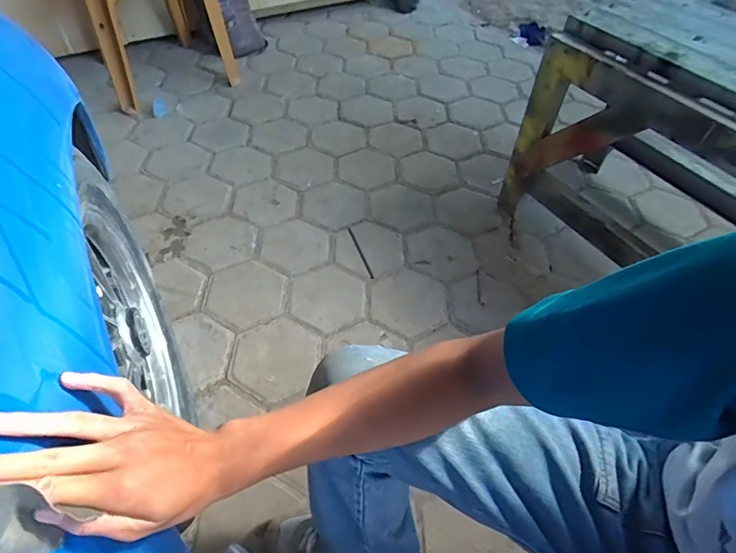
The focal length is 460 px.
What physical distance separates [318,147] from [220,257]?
0.577 metres

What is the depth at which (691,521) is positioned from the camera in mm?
414

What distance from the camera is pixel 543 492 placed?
0.462 m

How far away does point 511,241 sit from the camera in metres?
1.289

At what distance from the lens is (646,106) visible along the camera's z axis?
864 millimetres

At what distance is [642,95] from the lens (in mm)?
867

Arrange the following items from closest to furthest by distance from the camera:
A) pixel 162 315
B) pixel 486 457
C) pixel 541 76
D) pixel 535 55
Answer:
pixel 486 457 → pixel 162 315 → pixel 541 76 → pixel 535 55

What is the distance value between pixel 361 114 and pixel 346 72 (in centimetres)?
29.7

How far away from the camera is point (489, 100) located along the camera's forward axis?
1.737 meters

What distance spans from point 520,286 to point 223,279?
0.770 metres

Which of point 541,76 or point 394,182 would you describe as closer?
point 541,76

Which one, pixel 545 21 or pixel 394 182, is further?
pixel 545 21

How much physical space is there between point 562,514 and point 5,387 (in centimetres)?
48.7

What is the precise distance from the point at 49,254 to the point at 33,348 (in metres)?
0.079

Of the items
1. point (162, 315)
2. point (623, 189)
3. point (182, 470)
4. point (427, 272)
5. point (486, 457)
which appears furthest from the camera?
point (623, 189)

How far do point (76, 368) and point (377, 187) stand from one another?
3.879 feet

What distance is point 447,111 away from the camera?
1711mm

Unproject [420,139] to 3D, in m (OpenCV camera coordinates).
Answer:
(0.180, -0.472, 1.597)

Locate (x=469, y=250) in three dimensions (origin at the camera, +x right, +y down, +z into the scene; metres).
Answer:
(0.276, -0.070, 1.256)

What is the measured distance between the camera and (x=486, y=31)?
2.162m

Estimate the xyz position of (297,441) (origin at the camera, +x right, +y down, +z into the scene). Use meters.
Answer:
(-0.058, 0.135, 0.379)

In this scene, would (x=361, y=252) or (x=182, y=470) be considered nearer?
(x=182, y=470)

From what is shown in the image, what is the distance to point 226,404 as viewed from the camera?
3.169 ft
